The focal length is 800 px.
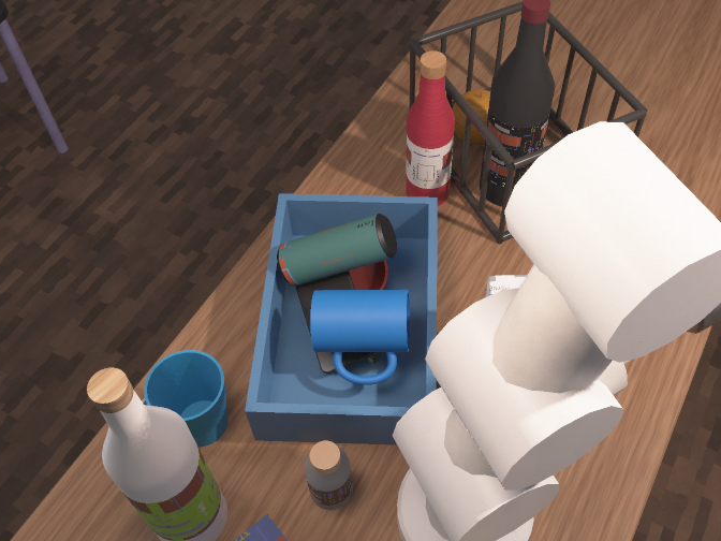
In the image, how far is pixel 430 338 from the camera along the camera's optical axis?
2.905 ft

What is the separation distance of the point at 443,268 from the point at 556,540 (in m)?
0.363

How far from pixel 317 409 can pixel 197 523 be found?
16.0 centimetres

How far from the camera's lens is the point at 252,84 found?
239.2 cm

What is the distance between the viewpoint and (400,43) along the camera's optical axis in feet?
8.127

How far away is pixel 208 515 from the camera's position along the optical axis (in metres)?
0.796

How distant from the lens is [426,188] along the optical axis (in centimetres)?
105.8

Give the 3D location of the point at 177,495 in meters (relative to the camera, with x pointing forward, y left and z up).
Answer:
(0.720, 0.162, -0.200)

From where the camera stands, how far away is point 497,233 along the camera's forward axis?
104.5cm

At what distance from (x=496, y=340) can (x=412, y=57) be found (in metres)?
0.600

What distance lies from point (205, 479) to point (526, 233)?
0.414 metres

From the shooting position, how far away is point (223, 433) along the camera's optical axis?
911 millimetres

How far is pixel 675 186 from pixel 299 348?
0.572 metres

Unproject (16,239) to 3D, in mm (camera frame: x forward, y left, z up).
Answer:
(2082, 875, 78)

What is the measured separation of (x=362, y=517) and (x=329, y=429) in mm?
98

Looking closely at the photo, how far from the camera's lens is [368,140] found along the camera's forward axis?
1.170 m

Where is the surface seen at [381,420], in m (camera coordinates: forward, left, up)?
(0.844, -0.022, -0.158)

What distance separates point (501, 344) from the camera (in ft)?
1.887
